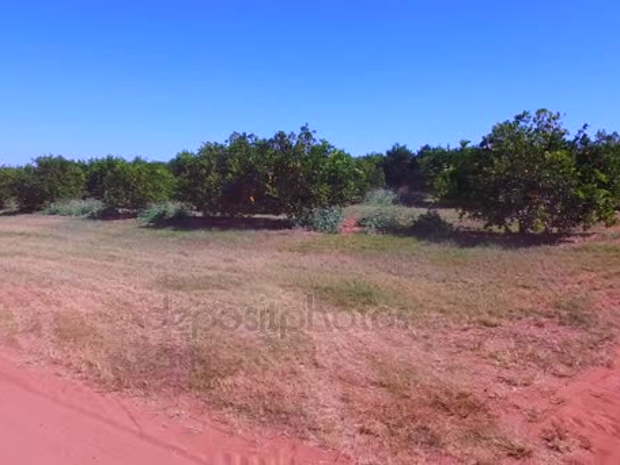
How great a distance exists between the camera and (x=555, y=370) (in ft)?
19.4

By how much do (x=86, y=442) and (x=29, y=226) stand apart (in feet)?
59.0

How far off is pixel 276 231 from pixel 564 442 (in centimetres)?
1255

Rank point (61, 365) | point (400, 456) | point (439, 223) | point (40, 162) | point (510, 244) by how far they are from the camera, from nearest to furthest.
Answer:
point (400, 456)
point (61, 365)
point (510, 244)
point (439, 223)
point (40, 162)

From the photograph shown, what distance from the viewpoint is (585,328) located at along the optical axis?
7157mm

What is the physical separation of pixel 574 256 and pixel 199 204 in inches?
467

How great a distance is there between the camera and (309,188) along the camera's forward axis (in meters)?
17.2

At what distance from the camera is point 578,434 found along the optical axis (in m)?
4.59

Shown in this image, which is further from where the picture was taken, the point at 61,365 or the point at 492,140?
the point at 492,140

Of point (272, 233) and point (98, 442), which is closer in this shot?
point (98, 442)

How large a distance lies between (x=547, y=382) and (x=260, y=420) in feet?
9.04

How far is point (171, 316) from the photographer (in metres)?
7.52

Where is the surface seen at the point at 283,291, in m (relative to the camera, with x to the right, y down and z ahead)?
(-0.41, 0.91, 9.06)

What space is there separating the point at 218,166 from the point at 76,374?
46.2 feet

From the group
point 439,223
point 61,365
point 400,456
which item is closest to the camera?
point 400,456

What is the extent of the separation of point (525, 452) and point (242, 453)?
201 centimetres

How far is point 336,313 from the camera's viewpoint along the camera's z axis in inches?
308

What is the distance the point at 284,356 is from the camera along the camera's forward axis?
6069mm

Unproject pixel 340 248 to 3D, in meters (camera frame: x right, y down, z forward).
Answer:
(0.69, 0.36, 13.47)

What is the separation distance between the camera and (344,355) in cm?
620

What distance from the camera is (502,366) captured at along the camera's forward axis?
6.02 meters

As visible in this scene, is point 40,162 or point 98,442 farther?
point 40,162

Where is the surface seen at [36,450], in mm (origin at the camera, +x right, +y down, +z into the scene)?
(-1937, 1544, 4070)
